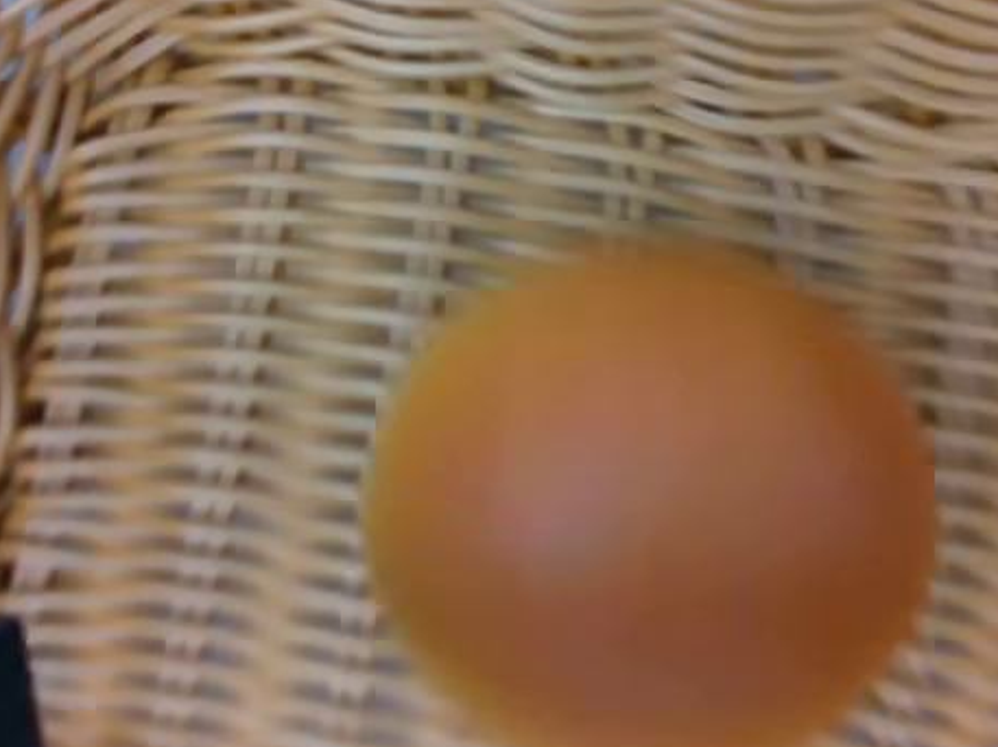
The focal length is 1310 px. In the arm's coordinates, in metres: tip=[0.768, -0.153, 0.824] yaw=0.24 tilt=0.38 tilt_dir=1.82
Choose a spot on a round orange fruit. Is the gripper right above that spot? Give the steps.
Round orange fruit: pixel (654, 527)
Going straight down, the gripper lands at: (555, 599)
Gap right in the picture: about 0.011 m
Gap up in the picture: about 0.009 m
Picture right, in the arm's axes = (cos(yaw), sin(yaw)) = (cos(0.24), sin(0.24)) = (0.971, 0.238)
Picture up, in the arm's axes = (-sin(yaw), cos(yaw)) = (-0.238, 0.971)
Move = gap right * picture right + gap up * picture up = 0.011 * (0.971, 0.238) + 0.009 * (-0.238, 0.971) = (0.009, 0.011) m
New position = tip + move = (0.768, -0.153) + (0.009, 0.011) = (0.777, -0.142) m
Length of the move = sqrt(0.009^2 + 0.011^2) = 0.014 m
Lined up (within 0.02 m)? 0.014 < 0.02, so yes
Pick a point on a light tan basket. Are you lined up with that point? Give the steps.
Light tan basket: pixel (197, 90)
Going straight down, the gripper lands at: (555, 599)
Gap right in the picture: about -0.050 m
Gap up in the picture: about 0.066 m
Picture right, in the arm's axes = (cos(yaw), sin(yaw)) = (cos(0.24), sin(0.24)) = (0.971, 0.238)
Picture up, in the arm's axes = (-sin(yaw), cos(yaw)) = (-0.238, 0.971)
Move = gap right * picture right + gap up * picture up = -0.050 * (0.971, 0.238) + 0.066 * (-0.238, 0.971) = (-0.064, 0.052) m
New position = tip + move = (0.768, -0.153) + (-0.064, 0.052) = (0.704, -0.101) m
Length of the move = sqrt((-0.064)^2 + 0.052^2) = 0.082 m
Lined up (within 0.02 m)? 0.082 >= 0.02, so no
